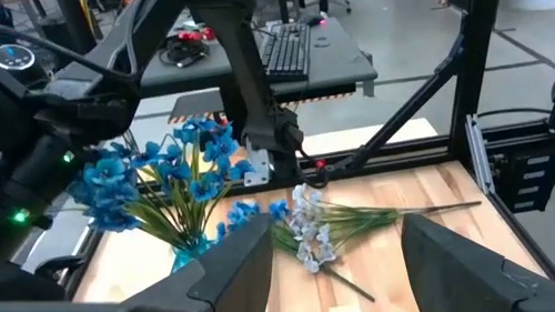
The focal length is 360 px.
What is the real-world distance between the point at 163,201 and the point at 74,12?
739mm

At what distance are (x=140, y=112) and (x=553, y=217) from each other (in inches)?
114.48

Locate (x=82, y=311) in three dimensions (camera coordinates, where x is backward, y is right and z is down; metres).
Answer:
(-0.037, -0.019, 0.015)

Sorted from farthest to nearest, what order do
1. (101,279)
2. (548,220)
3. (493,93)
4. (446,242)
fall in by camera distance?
1. (493,93)
2. (548,220)
3. (101,279)
4. (446,242)

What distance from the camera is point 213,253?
0.079 meters

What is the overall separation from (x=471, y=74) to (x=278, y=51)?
621mm

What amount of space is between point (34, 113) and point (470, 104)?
647 mm

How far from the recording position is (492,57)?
9.788ft

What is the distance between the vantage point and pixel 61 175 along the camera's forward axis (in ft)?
1.061

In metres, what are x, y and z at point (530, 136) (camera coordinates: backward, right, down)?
(-0.711, 0.531, -0.042)

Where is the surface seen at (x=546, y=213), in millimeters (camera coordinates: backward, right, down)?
(-1584, 1274, 273)

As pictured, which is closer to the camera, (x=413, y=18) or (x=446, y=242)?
(x=446, y=242)

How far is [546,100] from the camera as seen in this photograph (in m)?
2.339

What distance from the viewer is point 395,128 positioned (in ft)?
2.179

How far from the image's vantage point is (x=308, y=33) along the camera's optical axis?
1.266 m

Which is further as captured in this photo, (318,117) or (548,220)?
(318,117)

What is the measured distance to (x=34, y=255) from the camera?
695mm

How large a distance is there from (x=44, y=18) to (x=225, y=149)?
4.604 m

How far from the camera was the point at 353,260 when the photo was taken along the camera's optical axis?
0.560 meters

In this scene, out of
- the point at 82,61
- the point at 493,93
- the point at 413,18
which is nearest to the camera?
the point at 82,61

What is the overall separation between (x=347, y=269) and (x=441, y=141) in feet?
1.206

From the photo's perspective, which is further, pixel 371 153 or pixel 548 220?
pixel 548 220

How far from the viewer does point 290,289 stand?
1.762 feet
